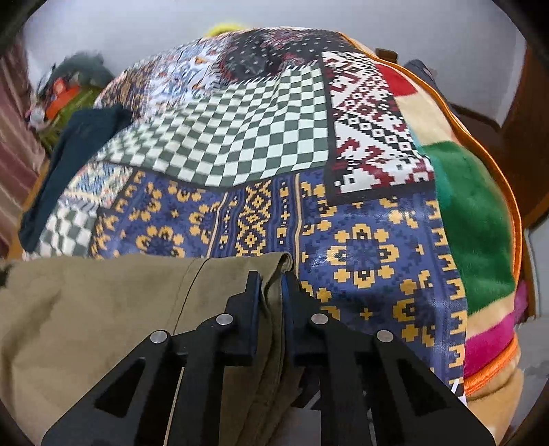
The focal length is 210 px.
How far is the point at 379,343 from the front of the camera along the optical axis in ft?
0.20

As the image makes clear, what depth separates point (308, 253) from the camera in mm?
126

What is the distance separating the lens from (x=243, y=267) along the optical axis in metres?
0.11

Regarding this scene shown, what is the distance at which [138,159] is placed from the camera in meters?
0.19

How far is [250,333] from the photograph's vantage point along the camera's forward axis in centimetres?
7.3

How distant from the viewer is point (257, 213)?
0.16m

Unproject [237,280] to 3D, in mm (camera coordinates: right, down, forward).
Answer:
(-17, 28, 111)

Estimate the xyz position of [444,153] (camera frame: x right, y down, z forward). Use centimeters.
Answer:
(13.9, -5.8, 11.7)

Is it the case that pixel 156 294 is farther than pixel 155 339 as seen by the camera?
Yes

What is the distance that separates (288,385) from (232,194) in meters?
0.16

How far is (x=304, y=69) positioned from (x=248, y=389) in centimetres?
33.6

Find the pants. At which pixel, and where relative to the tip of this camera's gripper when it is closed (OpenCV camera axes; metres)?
[102,308], offset (-0.115, 0.019, -0.025)

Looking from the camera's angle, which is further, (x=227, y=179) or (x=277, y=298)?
(x=227, y=179)

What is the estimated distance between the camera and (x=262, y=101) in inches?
9.50

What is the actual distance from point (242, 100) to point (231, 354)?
0.969 ft

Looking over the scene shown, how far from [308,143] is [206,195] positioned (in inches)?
4.19

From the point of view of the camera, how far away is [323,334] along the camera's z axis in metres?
0.07

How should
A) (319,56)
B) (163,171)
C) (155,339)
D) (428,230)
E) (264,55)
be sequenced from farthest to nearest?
1. (264,55)
2. (319,56)
3. (163,171)
4. (428,230)
5. (155,339)
